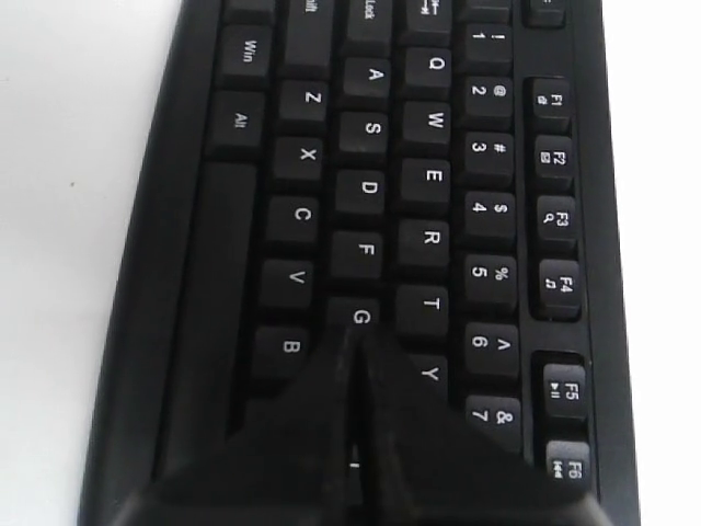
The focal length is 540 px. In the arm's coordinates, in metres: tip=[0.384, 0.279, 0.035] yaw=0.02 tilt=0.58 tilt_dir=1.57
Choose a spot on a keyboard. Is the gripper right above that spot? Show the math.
Keyboard: pixel (395, 164)
Going straight down, the gripper lands at: (352, 388)
Gap right in the image ≈ 0.012 m
Gap up in the image ≈ 0.065 m
Image right, in the arm's axes = (cos(yaw), sin(yaw)) = (cos(0.02), sin(0.02)) = (1.000, 0.020)
Image up, in the arm's axes = (-sin(yaw), cos(yaw)) = (-0.020, 1.000)
Move = gap right × image right + gap up × image up = 0.012 × (1.000, 0.020) + 0.065 × (-0.020, 1.000) = (0.011, 0.065) m
Goal = tip + move = (0.384, 0.279) + (0.011, 0.065) = (0.395, 0.344) m
Distance to move = √(0.011² + 0.065²) = 0.066 m
Lined up (within 0.02 m)? 0.066 ≥ 0.02, so no
